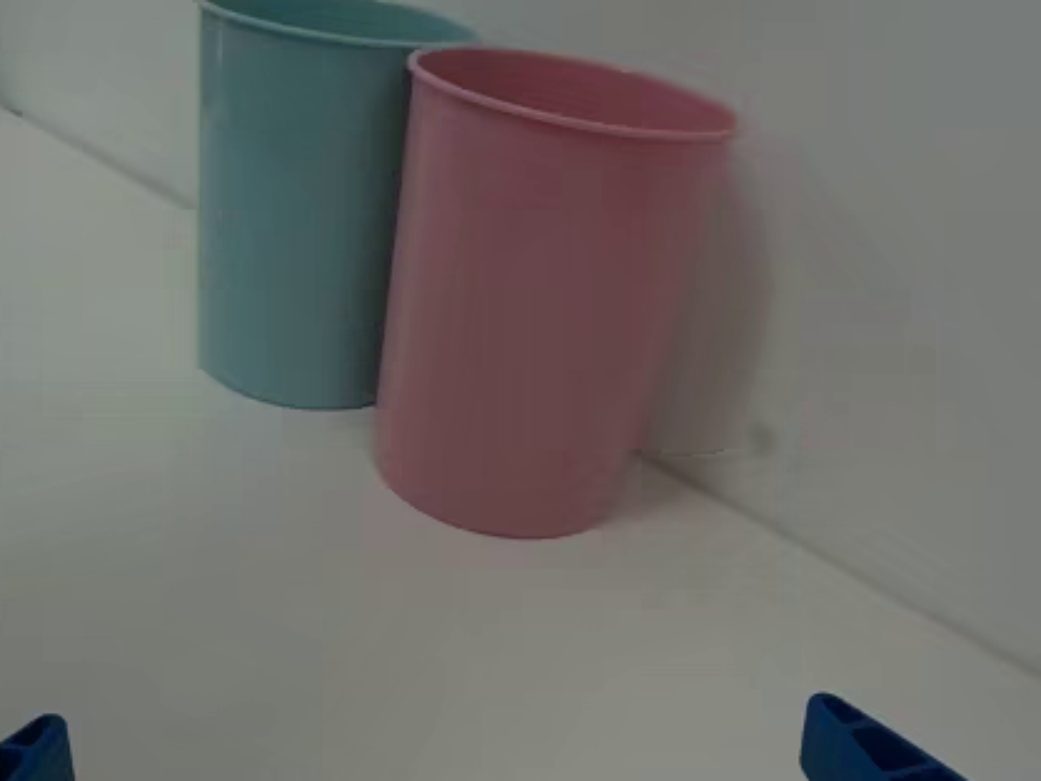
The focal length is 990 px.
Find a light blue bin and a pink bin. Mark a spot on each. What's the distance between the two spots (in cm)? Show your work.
Light blue bin: at (303, 126), depth ≈ 51.7 cm
Pink bin: at (542, 253), depth ≈ 44.6 cm
Difference in the image plane ≈ 14.4 cm
Depth difference = 51.7 - 44.6 = 7.1 cm
Total distance = √(difference in the image plane² + depth difference²) = √(14.4² + 7.1²) = 16.1 cm
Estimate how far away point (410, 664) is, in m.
0.436
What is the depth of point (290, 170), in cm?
53.1
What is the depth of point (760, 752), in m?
0.424
